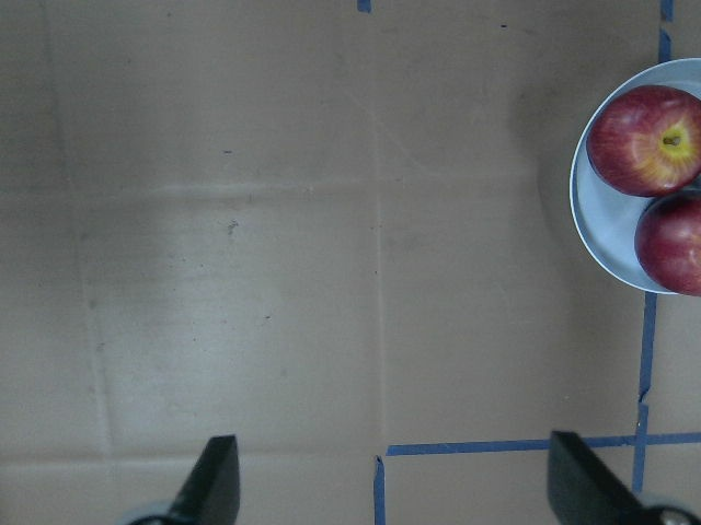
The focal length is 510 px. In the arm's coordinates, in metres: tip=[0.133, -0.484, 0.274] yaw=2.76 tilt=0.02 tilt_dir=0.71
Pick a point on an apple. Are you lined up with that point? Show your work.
Apple: pixel (643, 141)
Going straight down, the gripper lands at: (371, 295)
Error right in the image ~ 0.185 m
Error up in the image ~ 0.115 m
Image right, in the arm's axes = (cos(yaw), sin(yaw)) = (cos(2.76), sin(2.76)) = (-0.928, 0.372)
Image up, in the arm's axes = (-sin(yaw), cos(yaw)) = (-0.372, -0.928)
Move = error right * image right + error up * image up = 0.185 * (-0.928, 0.372) + 0.115 * (-0.372, -0.928) = (-0.214, -0.038) m
New position = tip + move = (0.133, -0.484) + (-0.214, -0.038) = (-0.081, -0.522) m
Length of the move = sqrt((-0.214)**2 + (-0.038)**2) = 0.217 m
Lined up (within 0.02 m)? 0.217 >= 0.02, so no
